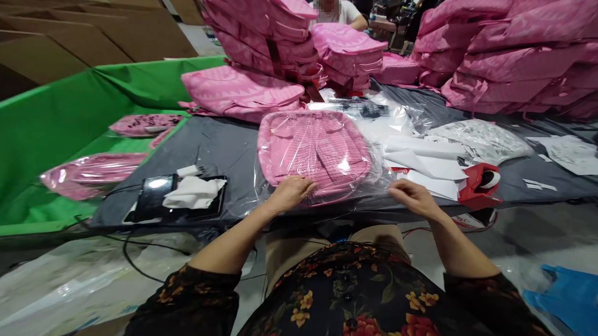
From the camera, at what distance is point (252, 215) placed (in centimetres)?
32.8

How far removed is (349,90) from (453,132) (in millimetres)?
654

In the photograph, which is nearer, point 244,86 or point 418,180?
point 418,180

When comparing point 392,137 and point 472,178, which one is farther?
point 392,137

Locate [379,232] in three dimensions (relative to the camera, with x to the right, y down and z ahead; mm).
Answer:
(271, 294, 461)

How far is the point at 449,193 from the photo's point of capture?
39.7 cm

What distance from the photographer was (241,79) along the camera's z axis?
80.9 centimetres

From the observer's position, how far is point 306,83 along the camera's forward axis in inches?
32.93

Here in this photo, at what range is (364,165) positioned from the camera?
40.1 centimetres

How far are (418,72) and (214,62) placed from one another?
1591 mm

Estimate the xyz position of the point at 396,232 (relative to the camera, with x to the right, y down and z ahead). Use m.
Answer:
(0.333, 0.300, 0.453)

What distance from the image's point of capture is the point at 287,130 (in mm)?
594

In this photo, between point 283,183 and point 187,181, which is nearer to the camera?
point 283,183

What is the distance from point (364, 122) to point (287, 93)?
0.406 m

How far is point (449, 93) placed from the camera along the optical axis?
0.737 metres

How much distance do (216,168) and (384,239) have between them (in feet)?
2.122

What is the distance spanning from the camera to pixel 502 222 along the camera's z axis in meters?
0.851

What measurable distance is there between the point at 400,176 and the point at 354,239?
332 millimetres

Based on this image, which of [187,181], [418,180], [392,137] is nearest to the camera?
[418,180]

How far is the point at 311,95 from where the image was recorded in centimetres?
84.5

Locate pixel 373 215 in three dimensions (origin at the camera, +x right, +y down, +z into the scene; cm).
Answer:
(23.9, 20.8, 44.9)

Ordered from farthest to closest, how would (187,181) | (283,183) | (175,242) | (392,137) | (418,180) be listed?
(175,242), (392,137), (187,181), (418,180), (283,183)

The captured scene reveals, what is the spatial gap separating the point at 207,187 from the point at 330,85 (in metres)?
0.955
